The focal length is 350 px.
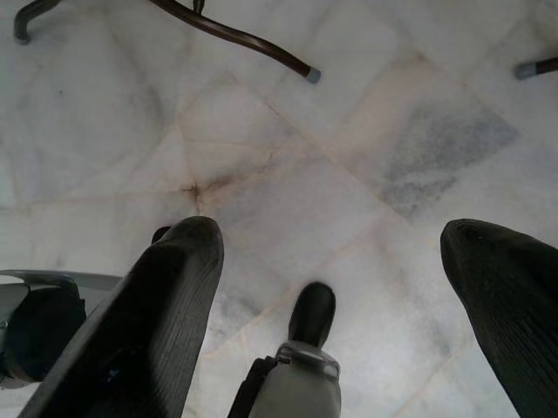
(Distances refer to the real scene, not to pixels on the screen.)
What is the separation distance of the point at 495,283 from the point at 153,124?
740mm

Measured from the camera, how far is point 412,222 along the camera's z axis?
64.0 centimetres

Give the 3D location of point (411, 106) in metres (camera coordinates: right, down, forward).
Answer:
(0.249, -0.189, 0.658)

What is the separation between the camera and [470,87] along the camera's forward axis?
0.65 metres

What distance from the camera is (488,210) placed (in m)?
0.63

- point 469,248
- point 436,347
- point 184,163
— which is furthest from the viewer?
point 184,163

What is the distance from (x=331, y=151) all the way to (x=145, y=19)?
19.77 inches

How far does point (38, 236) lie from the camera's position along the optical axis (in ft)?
2.43

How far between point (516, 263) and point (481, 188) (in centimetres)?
64.8

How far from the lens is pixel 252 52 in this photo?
704mm

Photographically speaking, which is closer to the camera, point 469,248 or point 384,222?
point 469,248

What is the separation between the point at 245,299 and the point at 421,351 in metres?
0.33

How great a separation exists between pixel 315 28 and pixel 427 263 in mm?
499

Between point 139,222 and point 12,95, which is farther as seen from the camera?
point 12,95

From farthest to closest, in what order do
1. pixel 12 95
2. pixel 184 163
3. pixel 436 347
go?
pixel 12 95 > pixel 184 163 > pixel 436 347

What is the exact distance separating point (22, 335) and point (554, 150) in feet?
2.62

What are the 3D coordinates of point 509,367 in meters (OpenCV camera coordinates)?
(0.047, 0.033, 0.072)

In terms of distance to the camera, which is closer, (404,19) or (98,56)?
(404,19)

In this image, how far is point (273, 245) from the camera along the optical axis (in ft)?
2.19

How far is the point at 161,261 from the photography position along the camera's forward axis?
70 mm

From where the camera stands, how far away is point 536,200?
0.62 metres

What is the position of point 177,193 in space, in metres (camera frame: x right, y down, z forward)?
(-0.202, -0.026, 0.704)

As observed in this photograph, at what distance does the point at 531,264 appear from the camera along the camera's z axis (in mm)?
67
